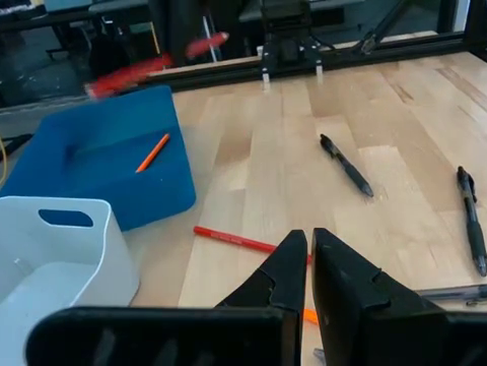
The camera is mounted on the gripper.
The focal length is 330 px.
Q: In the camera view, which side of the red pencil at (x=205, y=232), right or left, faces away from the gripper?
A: Left
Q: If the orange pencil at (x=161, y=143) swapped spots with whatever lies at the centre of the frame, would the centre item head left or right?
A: Left
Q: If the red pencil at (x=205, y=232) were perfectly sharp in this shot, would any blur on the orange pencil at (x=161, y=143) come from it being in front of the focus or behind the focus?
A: Behind the focus
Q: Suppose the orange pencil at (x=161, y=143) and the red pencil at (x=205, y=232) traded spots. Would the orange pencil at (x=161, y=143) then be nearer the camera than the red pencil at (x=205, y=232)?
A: Yes
